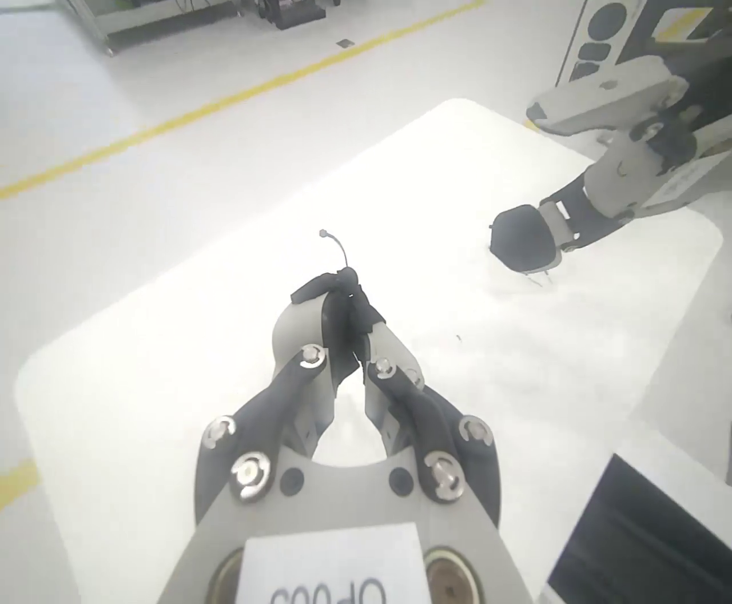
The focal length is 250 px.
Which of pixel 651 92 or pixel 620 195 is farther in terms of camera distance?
pixel 620 195

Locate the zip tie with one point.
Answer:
[323,233]

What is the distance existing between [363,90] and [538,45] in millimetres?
1621

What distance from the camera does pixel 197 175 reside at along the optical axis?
1447mm

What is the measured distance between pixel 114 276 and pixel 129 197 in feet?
1.637

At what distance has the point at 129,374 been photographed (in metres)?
0.338

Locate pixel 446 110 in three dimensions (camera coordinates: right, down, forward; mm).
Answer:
(223, -446, 599)

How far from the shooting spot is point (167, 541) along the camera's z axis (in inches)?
10.50

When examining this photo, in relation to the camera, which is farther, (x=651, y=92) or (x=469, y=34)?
(x=469, y=34)

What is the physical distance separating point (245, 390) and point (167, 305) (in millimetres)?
180

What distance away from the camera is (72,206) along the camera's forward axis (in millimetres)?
1350

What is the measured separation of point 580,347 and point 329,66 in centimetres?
247.1

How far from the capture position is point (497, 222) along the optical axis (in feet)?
0.729

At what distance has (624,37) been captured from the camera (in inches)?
6.36

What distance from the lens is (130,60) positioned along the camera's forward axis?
6.420 ft

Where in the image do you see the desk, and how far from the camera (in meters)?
(171, 321), 0.370 meters

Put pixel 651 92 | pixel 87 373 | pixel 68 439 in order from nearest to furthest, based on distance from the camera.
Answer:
pixel 651 92, pixel 68 439, pixel 87 373

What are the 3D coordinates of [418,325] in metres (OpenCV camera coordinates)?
(0.097, 0.038, 0.374)

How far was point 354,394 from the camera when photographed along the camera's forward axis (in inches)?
13.04
